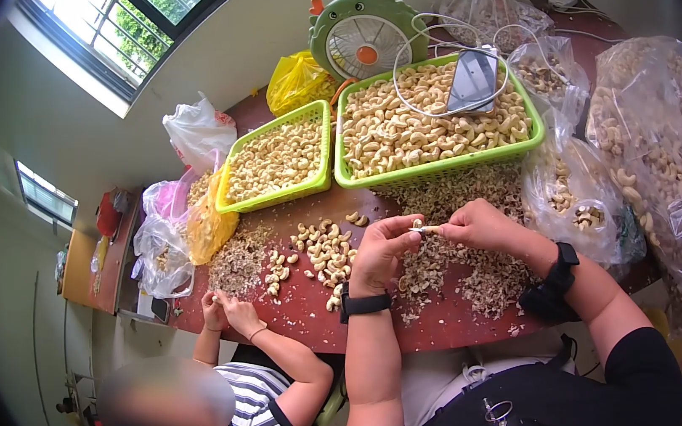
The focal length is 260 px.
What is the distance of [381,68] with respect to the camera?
498mm

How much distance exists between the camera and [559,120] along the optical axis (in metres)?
0.205

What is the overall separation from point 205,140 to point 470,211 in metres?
0.849

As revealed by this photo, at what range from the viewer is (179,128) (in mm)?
754

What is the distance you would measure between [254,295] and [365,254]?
330mm

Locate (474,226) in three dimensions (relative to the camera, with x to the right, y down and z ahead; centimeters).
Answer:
(16.3, 1.7, 28.7)

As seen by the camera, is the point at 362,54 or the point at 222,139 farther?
the point at 222,139

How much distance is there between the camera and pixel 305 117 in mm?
598

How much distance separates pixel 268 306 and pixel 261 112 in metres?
0.717

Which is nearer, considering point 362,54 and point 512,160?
point 512,160

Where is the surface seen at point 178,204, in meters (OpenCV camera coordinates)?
(-0.602, -0.030, 0.823)

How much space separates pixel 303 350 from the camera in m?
0.409

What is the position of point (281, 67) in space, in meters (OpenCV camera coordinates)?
(-0.175, -0.420, 0.651)

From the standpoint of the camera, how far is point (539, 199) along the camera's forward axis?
259 mm

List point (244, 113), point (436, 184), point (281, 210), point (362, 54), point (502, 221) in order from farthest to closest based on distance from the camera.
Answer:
point (244, 113) → point (281, 210) → point (362, 54) → point (436, 184) → point (502, 221)

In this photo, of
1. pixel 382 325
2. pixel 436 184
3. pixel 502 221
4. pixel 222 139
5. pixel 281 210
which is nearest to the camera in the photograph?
pixel 502 221

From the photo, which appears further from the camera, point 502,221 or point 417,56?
point 417,56

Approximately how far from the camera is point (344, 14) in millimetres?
398

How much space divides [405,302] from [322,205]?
264 mm

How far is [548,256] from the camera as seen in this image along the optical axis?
231 mm

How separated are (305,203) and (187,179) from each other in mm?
586

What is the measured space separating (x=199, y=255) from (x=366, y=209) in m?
0.474

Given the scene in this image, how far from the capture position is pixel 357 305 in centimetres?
34.4
